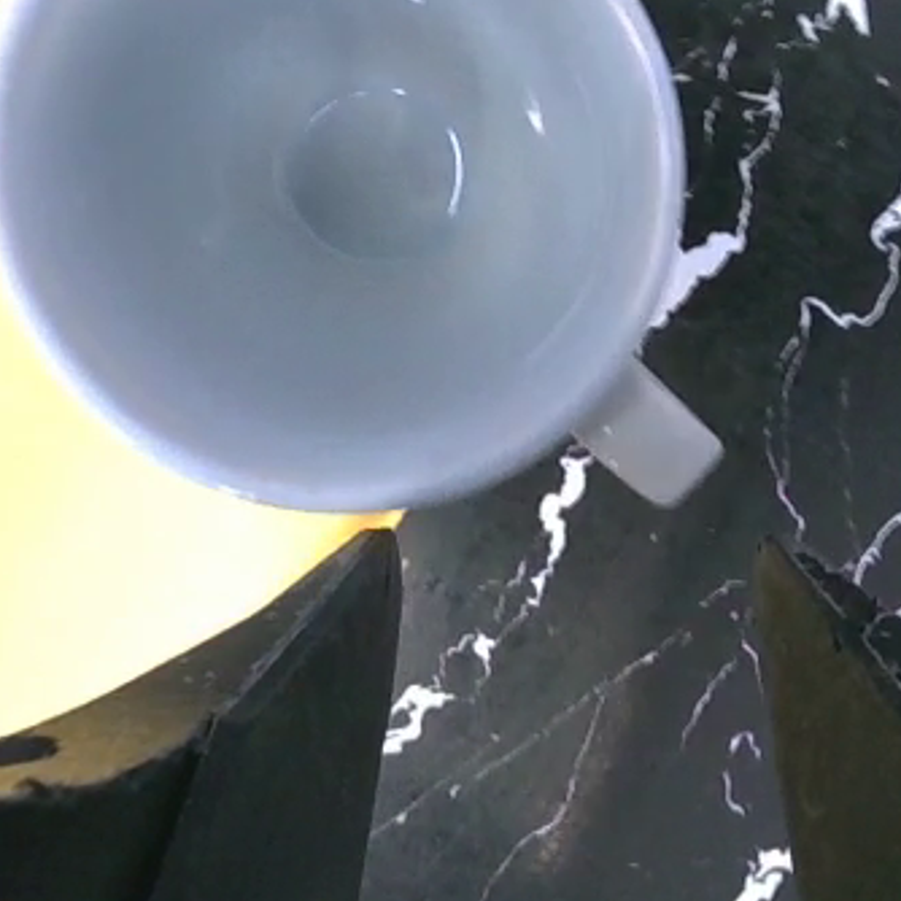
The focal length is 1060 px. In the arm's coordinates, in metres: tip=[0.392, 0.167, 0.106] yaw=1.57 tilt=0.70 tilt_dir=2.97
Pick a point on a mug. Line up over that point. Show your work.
Mug: pixel (432, 49)
Where the gripper would land: (519, 427)
Error right in the image: about -0.017 m
Error up in the image: about 0.070 m
Image right, in the arm's axes = (cos(yaw), sin(yaw)) = (cos(1.57), sin(1.57)) = (0.001, 1.000)
Image up, in the arm's axes = (-sin(yaw), cos(yaw)) = (-1.000, 0.001)
Move = error right * image right + error up * image up = -0.017 * (0.001, 1.000) + 0.070 * (-1.000, 0.001) = (-0.070, -0.017) m
Goal = tip + move = (0.392, 0.167) + (-0.070, -0.017) = (0.322, 0.150) m
Length of the move = sqrt((-0.070)^2 + (-0.017)^2) = 0.072 m
Lined up to begin with (within 0.02 m)? 0.072 >= 0.02, so no
